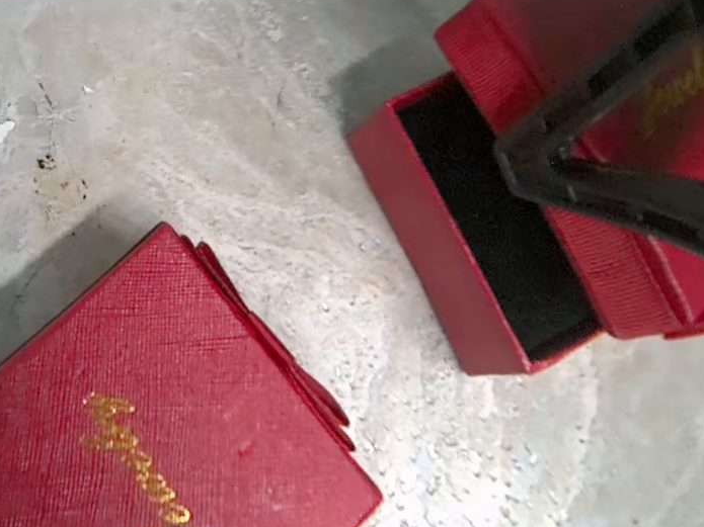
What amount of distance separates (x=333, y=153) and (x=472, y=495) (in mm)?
106

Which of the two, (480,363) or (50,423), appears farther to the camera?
(480,363)

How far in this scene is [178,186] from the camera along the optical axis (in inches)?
8.41

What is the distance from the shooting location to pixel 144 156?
211 mm

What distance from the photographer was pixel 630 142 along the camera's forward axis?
0.18m

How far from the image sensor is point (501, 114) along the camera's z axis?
196mm

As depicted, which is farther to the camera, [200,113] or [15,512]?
[200,113]

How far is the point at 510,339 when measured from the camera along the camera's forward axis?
0.714 ft

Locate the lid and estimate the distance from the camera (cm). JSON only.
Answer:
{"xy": [555, 21], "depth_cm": 19.2}

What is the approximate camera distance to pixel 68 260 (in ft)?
0.64

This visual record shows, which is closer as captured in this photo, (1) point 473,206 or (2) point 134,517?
(2) point 134,517

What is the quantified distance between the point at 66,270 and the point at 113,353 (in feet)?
0.15

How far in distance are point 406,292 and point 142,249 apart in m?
0.10

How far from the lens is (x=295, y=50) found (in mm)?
239

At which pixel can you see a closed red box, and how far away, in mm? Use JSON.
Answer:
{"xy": [131, 441], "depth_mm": 163}

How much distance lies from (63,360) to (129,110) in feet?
0.29

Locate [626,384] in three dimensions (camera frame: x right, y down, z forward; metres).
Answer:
(0.082, 0.034, 0.261)

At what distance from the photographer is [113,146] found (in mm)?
207

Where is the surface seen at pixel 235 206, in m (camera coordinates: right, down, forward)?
(-0.038, -0.017, 0.220)
